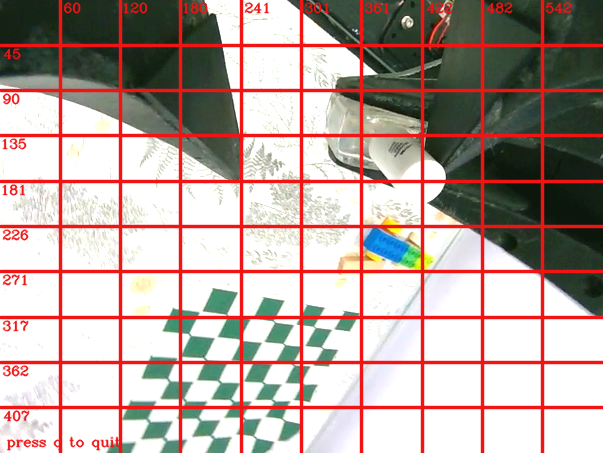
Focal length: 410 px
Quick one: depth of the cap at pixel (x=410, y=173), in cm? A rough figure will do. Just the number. 13
